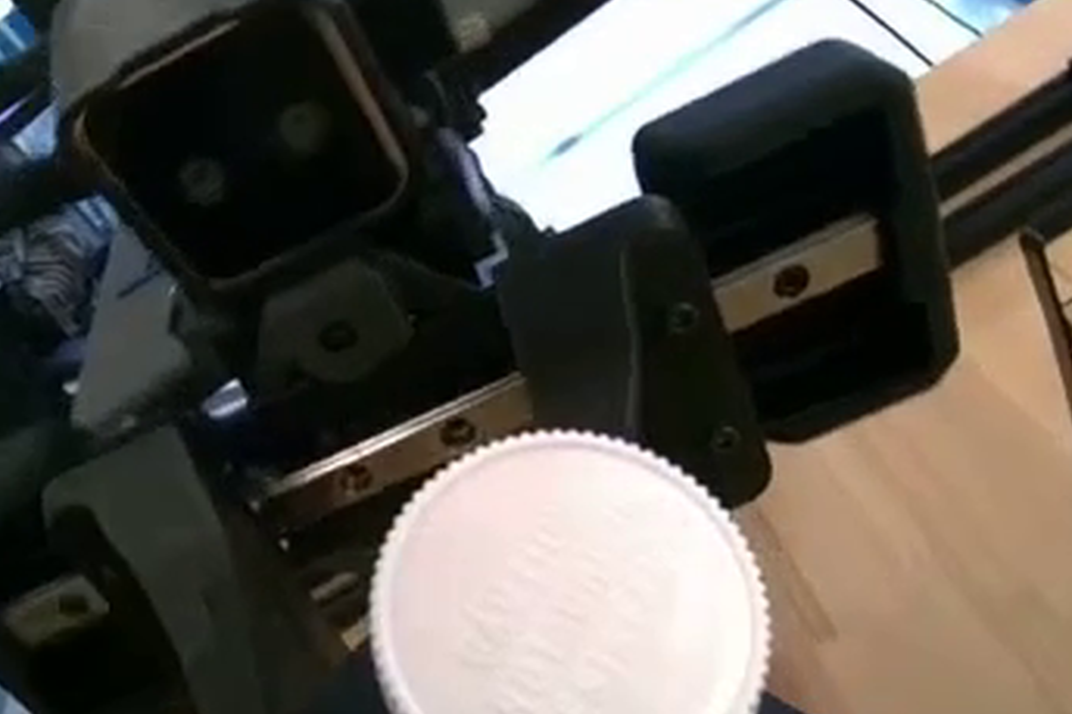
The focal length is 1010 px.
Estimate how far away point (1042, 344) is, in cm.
47.9
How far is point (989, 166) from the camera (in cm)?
55.9
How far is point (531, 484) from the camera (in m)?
0.073
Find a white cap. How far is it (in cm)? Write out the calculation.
Pixel: (571, 603)
Edge pixels: (375, 634), (768, 634)
Size in the image = 768 - 375 = 393 px
True size ≈ 2.7 cm
Depth = focal length × true size / size in the image = 1010 × 2.7 / 393 = 6.9 cm
